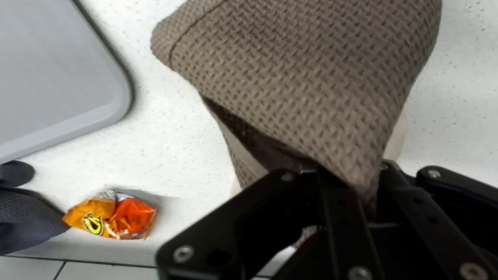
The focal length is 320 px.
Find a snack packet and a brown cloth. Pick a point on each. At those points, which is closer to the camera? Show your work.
Snack packet: pixel (111, 215), depth ≈ 43.2 cm
Brown cloth: pixel (298, 43), depth ≈ 14.1 cm
Depths: 14.1 < 43.2
Closer: brown cloth
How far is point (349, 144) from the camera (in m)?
0.121
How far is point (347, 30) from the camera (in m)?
0.141
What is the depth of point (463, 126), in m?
0.410
